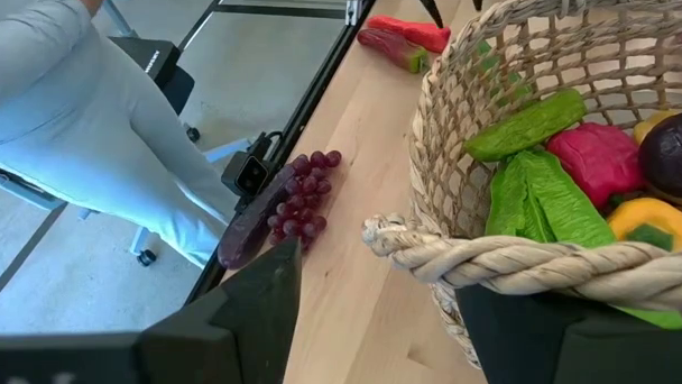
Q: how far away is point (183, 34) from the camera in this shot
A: Close to 2202 mm.
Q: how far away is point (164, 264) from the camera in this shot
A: Close to 1441 mm.
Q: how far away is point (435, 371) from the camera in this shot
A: Close to 324 mm.
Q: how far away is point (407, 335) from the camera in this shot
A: Close to 345 mm.
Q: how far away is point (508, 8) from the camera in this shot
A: Close to 277 mm.
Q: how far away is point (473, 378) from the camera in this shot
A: Close to 312 mm.
